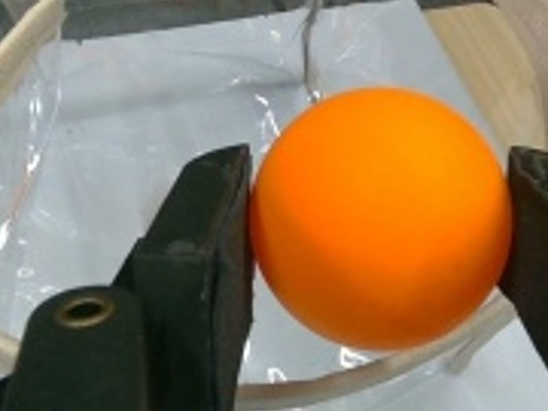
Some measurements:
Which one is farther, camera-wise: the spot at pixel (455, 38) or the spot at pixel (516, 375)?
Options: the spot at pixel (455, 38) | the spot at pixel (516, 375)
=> the spot at pixel (455, 38)
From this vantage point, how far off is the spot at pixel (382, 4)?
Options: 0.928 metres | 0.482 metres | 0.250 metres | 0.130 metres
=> 0.482 metres
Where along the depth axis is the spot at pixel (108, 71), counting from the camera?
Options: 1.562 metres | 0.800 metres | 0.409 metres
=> 0.409 metres
